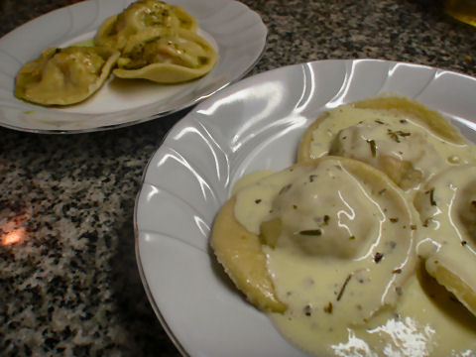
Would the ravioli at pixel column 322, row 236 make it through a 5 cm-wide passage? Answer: no
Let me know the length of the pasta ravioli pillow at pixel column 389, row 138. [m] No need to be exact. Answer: Roughly 0.08 m.
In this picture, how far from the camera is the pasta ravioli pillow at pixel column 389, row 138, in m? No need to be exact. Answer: Estimated at 0.26 m.
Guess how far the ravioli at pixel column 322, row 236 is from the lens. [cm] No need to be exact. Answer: Roughly 22 cm.
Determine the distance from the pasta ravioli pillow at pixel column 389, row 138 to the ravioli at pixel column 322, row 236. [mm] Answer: Straight line: 66 mm.
